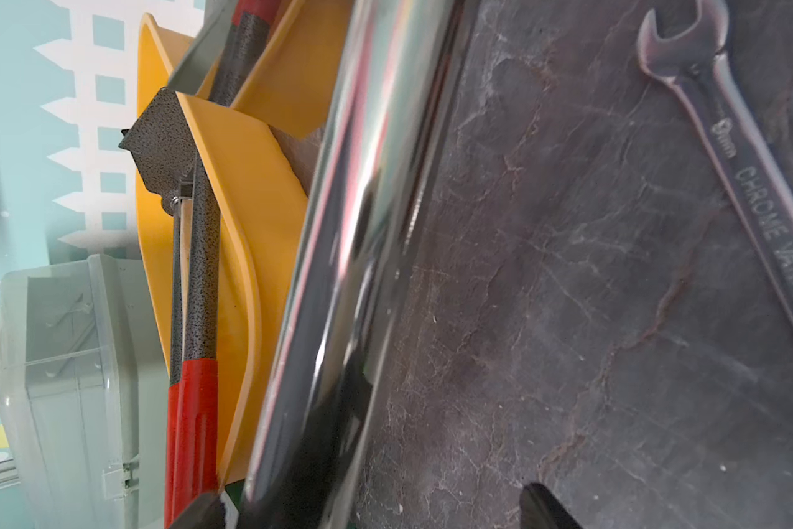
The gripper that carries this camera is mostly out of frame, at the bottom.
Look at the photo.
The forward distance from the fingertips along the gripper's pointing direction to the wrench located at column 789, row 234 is 1.3 inches.
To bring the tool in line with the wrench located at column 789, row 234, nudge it right.
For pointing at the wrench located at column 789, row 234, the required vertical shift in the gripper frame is up.
